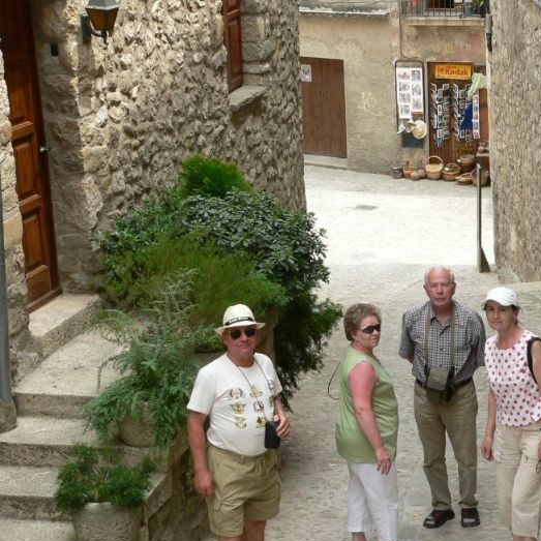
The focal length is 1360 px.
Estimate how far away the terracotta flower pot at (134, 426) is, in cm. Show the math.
Edges: (143, 405), (142, 448)
Real size ~ 20.7 cm
Apparent size = sqrt((143 - 142)**2 + (448 - 405)**2) = 43 px
Distance = focal length * real size / apparent size = 1360 * 20.7 / 43 = 654.7 cm
